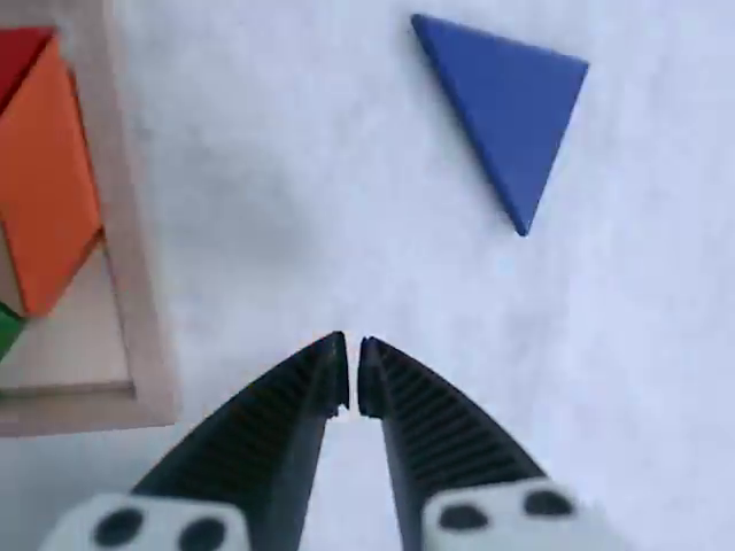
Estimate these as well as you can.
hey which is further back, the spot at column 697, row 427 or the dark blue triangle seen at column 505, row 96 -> the spot at column 697, row 427
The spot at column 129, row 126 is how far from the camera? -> 0.136m
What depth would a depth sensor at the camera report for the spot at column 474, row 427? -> 0.096m
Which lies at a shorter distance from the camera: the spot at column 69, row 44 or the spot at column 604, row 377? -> the spot at column 69, row 44
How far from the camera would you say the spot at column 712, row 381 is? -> 0.161m
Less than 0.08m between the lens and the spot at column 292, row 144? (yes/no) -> no
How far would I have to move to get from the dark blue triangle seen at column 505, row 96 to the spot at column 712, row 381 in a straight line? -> 0.109m
